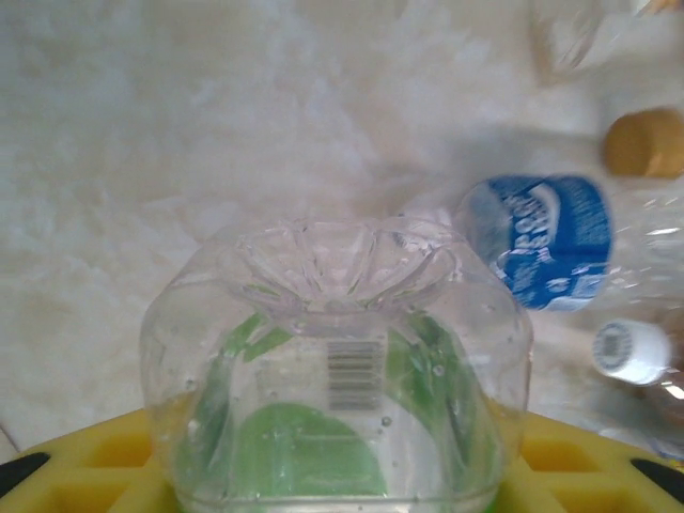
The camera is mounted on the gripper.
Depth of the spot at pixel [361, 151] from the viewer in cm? I'd say 24 cm.
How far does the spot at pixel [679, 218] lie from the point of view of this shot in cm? Approximately 24 cm.
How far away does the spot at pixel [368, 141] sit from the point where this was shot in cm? I'd say 24 cm.
